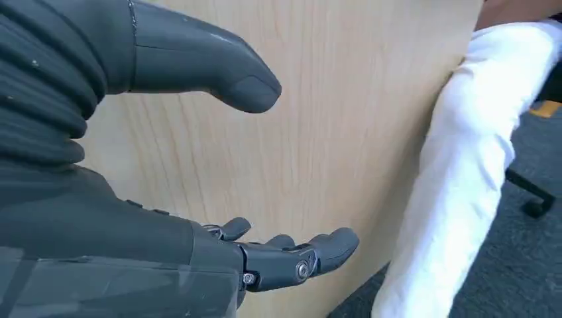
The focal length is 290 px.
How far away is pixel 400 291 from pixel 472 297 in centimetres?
44.7

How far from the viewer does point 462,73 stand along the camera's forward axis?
45.9 cm

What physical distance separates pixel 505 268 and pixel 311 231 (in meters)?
0.75

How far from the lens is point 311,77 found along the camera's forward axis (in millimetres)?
301

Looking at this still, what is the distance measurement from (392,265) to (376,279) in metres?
0.34

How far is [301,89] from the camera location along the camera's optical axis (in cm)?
30.1

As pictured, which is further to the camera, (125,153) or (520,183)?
(520,183)

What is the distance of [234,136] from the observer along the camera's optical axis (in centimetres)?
27.7

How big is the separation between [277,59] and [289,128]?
7.9cm

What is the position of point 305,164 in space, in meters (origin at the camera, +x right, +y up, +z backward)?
(0.031, -0.005, -0.365)

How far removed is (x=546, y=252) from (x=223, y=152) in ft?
3.67

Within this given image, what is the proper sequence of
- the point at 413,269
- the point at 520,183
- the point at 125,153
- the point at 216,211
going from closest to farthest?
the point at 125,153, the point at 216,211, the point at 413,269, the point at 520,183

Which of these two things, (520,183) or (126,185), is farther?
(520,183)

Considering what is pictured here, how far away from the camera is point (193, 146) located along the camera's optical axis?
0.834 ft

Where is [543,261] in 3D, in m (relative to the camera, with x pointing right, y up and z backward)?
(0.795, -0.305, -0.864)

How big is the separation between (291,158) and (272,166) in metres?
0.03

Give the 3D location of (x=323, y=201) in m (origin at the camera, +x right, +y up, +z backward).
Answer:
(0.063, -0.061, -0.432)

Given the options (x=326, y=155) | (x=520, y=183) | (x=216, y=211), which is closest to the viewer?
(x=216, y=211)

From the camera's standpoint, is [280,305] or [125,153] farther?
[280,305]

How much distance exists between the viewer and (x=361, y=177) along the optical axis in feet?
1.52

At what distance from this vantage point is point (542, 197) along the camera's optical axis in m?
0.99

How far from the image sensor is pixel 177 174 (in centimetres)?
25.9

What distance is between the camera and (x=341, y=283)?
66.7 cm
